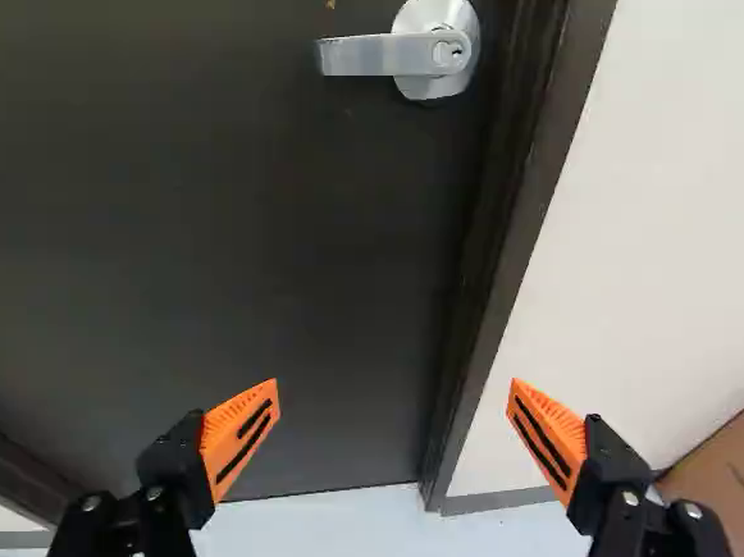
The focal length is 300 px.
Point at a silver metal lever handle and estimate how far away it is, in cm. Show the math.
Pixel: (436, 53)
Edge pixels: (319, 61), (472, 50)
Size in the image = sqrt((472 - 319)^2 + (61 - 50)^2) = 153 px
Real size ≈ 12.3 cm
Depth = focal length * real size / size in the image = 300 * 12.3 / 153 = 24.1 cm
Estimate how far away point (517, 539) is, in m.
0.812
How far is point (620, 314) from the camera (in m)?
0.442
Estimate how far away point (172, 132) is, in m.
0.306
